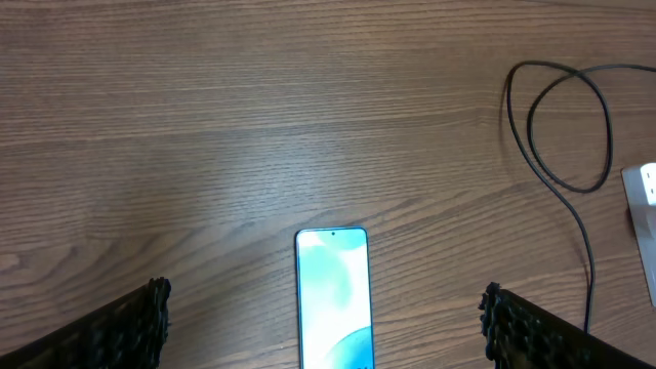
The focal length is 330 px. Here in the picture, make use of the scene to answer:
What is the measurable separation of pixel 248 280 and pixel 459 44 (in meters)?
0.380

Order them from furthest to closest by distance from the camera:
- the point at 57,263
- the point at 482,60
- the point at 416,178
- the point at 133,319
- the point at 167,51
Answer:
the point at 482,60 > the point at 416,178 > the point at 167,51 > the point at 57,263 > the point at 133,319

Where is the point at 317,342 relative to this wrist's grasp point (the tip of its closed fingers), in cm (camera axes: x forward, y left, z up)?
(22.7, 1.0, -11.9)

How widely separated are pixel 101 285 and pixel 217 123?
0.174 metres

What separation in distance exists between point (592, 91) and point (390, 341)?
468 mm

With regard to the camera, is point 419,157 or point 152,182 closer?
point 152,182

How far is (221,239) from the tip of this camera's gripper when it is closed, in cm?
24.1

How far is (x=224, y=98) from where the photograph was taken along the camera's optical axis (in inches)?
12.96

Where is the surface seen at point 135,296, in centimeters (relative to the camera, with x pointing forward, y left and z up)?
(8.5, 5.0, -2.9)

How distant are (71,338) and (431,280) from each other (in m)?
0.360

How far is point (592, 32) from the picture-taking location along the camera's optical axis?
50.5cm

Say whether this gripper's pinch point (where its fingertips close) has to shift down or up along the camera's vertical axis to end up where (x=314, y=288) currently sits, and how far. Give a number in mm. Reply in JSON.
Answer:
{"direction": "down", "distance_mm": 67}

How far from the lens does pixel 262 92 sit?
1.119 ft

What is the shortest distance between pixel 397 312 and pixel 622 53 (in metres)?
0.543

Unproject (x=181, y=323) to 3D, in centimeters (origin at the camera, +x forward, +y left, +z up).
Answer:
(29.5, 13.1, -12.3)

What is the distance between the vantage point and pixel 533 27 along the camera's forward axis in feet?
1.535

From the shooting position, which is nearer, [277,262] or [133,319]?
[133,319]

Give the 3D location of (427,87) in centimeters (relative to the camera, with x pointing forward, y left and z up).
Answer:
(40.2, -12.0, 11.8)

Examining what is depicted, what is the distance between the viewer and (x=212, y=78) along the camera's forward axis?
0.328 m

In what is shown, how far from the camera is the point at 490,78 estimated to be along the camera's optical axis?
43.3 cm

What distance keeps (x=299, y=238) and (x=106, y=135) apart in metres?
0.198

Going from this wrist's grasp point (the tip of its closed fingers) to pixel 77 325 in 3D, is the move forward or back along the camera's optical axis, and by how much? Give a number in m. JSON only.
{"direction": "back", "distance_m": 0.026}

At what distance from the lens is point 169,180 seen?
30.6 cm

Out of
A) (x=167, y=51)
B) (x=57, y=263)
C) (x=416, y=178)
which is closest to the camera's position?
(x=57, y=263)

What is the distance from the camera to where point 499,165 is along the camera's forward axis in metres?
0.422

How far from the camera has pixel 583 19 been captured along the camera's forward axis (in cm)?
50.2
